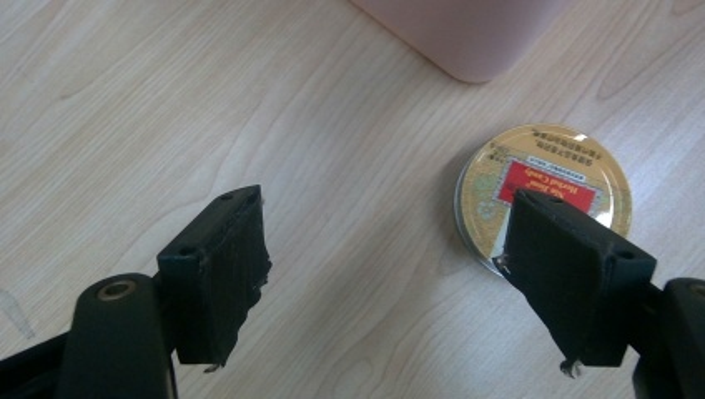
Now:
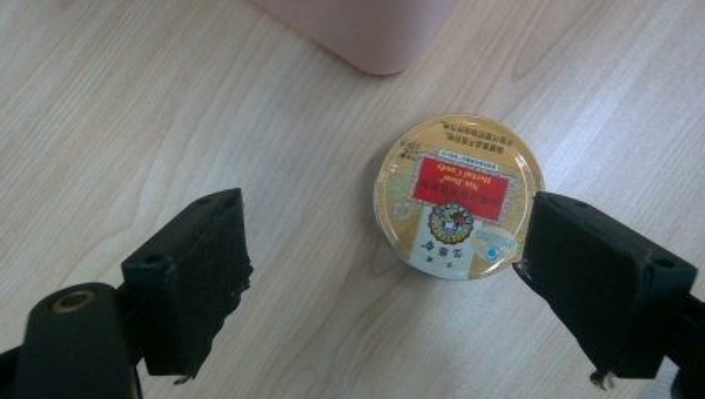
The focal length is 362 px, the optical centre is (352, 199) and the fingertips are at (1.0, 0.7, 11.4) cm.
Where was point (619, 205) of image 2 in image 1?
[699, 234]
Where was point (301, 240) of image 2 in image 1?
[373, 230]
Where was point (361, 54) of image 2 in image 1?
[453, 61]
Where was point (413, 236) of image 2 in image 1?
[494, 236]
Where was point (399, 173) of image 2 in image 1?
[487, 174]
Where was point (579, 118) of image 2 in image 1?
[661, 145]
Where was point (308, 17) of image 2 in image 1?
[408, 20]
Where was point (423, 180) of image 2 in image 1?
[509, 183]
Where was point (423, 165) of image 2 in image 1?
[510, 168]
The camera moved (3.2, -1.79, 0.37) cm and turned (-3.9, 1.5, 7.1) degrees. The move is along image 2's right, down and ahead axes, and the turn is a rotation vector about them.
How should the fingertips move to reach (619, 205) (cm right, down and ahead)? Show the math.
Match in image 1: (699, 234)
Lens distortion: small
With the camera's turn undone = (699, 234) rotated by (3.9, -1.5, -7.1) degrees = (681, 167)
Shift in x = 681 − 619 = 62 px
Pixels from centre = 681 − 352 = 329 px
Depth = (focal length × move right − pixels from centre × move ahead) ÷ shift = (362 × 3.2 − 329 × 0.37) ÷ 62 = (1158.4 − 121.73) ÷ 62 = 1036.67 ÷ 62 = 16.7 cm
Right of the camera = (x − centre x) × depth ÷ focal length = (619 − 352) × 16.7 ÷ 362 = 12.3 cm
Down from the camera = (y − centre y) × depth ÷ focal length = (205 − 199) × 16.7 ÷ 362 = 0.3 cm
Offset = (right, down, depth) − fingertips = (12.3, 0.3, 16.7) − (1.0, 0.7, 11.4) = (11.3, -0.4, 5.3) cm
Is that point where the fingertips would close? no
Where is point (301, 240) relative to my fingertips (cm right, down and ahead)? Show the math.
Match in image 1: (373, 230)
Lens distortion: small
With the camera's turn undone = (373, 230) rotated by (3.9, -1.5, -7.1) degrees = (366, 203)
Shift in x = 366 − 301 = 65 px
Pixels from centre = 366 − 352 = 14 px
Depth = (focal length × move right − pixels from centre × move ahead) ÷ shift = (362 × 3.2 − 14 × 0.37) ÷ 65 = (1158.4 − 5.18) ÷ 65 = 1153.22 ÷ 65 = 17.7 cm
Right of the camera = (x − centre x) × depth ÷ focal length = (301 − 352) × 17.7 ÷ 362 = -2.5 cm
Down from the camera = (y − centre y) × depth ÷ focal length = (240 − 199) × 17.7 ÷ 362 = 2.0 cm
Offset = (right, down, depth) − fingertips = (-2.5, 2.0, 17.7) − (1.0, 0.7, 11.4) = (-3.5, 1.3, 6.3) cm
Is that point where the fingertips would close? no
